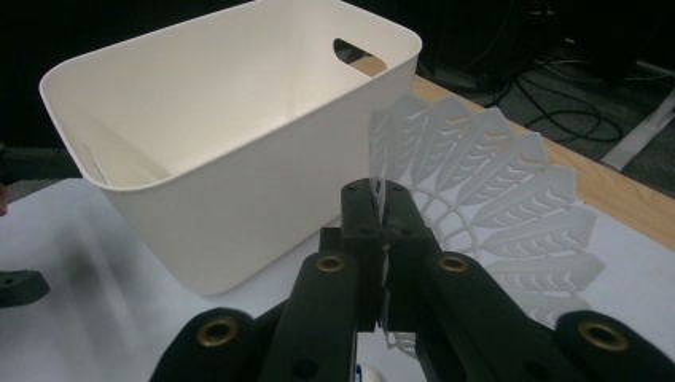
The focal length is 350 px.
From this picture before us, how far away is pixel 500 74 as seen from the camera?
1528 millimetres

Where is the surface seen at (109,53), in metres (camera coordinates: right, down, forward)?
(-0.186, -0.112, 0.281)

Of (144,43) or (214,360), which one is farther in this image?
(144,43)

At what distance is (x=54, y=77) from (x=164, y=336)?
0.21m

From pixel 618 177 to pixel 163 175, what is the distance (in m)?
0.51

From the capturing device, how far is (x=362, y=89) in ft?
0.78

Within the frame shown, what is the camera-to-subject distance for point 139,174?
0.35 meters

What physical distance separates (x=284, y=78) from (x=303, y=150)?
0.21 meters

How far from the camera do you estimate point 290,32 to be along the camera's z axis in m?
0.38

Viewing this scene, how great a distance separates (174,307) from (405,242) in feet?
0.89

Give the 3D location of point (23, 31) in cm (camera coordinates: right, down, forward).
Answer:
(-79.9, -40.6, 87.8)

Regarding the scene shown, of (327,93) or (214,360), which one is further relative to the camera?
(327,93)

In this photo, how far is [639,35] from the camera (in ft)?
4.18

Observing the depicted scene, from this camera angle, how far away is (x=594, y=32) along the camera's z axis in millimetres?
1581

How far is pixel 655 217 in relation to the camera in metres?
0.36

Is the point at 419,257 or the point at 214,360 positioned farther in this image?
the point at 419,257

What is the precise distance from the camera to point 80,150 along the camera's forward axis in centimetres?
22.1
